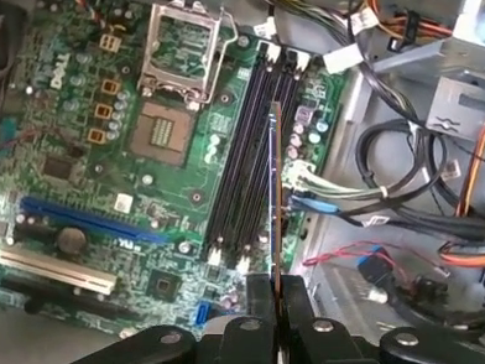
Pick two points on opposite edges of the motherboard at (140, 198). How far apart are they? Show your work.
Real size ≈ 24.5 cm
Edge pixels: (99, 329), (200, 14)
Apparent size = √((200 - 99)² + (329 - 14)²) = 331 px
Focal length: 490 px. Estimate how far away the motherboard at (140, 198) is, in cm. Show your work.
Depth = focal length · real size / apparent size = 490 · 24.5 / 331 = 36.3 cm
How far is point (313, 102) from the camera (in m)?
0.356
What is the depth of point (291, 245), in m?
0.365
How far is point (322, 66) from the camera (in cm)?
35.4
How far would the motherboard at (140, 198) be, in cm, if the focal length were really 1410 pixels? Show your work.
Depth = focal length · real size / apparent size = 1410 · 24.5 / 331 = 104.4 cm
